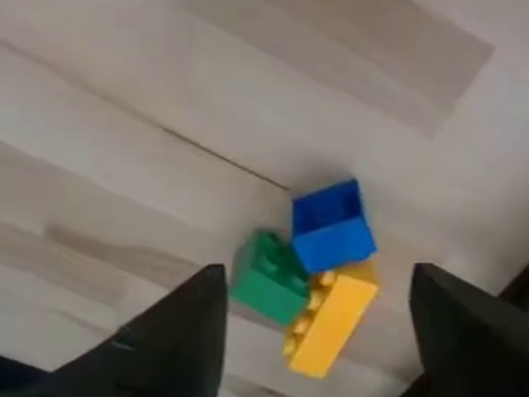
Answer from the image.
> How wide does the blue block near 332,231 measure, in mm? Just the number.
31
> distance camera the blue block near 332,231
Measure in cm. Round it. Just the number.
20
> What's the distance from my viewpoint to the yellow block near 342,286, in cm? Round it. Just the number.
22
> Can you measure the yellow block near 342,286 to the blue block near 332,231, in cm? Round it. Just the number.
3
